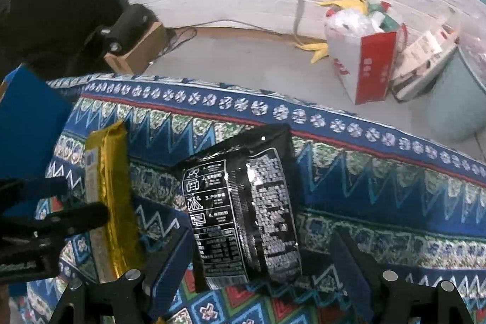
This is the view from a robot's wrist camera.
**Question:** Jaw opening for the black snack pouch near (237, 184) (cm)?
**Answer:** 6.4cm

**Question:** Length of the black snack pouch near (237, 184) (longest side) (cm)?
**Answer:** 9.3cm

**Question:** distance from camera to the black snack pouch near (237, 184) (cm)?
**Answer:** 13.4cm

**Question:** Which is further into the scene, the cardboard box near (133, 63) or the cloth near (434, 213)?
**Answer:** the cardboard box

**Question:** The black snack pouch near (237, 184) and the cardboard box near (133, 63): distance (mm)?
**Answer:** 817mm

